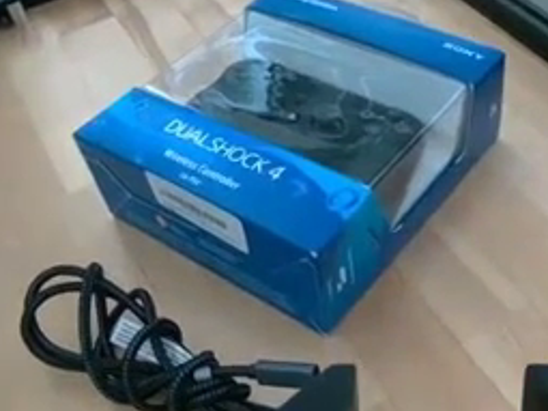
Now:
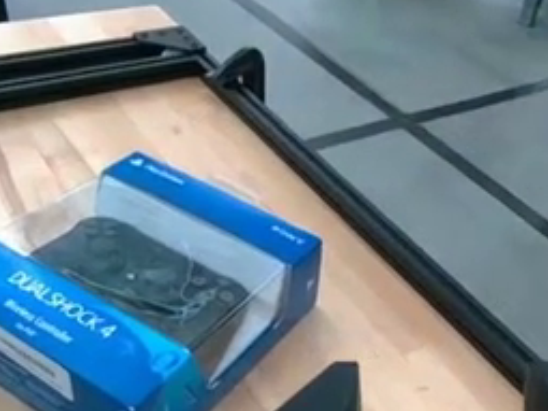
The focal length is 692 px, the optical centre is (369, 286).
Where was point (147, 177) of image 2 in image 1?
[296, 6]
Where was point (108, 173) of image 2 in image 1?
[253, 8]
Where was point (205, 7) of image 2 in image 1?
out of view
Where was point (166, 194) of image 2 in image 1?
[319, 22]
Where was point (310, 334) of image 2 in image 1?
[497, 169]
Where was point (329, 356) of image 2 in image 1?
[521, 191]
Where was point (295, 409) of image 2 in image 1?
on the gripper
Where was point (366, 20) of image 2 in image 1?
out of view
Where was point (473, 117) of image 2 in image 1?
out of view
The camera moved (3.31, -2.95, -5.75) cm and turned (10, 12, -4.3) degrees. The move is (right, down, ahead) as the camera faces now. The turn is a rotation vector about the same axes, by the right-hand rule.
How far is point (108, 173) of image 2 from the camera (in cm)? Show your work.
Match in image 1: (253, 8)
Lens distortion: small
With the camera's turn undone = (253, 8) rotated by (-10, -12, 4.3) degrees = (124, 116)
Parallax in y = 116 - 173 = -57 px
Pixels from centre = 116 - 286 = -170 px
Depth = (focal length · move down - pixels from centre · move ahead) / parallax = (692 · (-2.95) - (-170) · (-5.75)) / (-57) = (-2041.4 - 977.5) / (-57) = -3018.9 / (-57) = 53.0 cm
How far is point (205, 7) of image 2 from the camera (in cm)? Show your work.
Match in image 1: out of view, so can't triangulate
Depth by eye ≈ 353.4 cm
